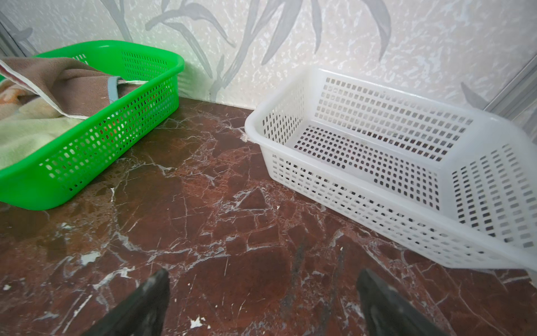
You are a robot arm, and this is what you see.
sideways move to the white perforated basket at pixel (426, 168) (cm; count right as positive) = 31.6
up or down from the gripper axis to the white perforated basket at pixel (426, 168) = down
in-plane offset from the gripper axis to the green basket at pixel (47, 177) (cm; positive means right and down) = [-26.9, 3.0]
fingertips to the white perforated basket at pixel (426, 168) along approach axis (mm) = 255
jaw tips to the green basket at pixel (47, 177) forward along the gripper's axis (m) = 0.151
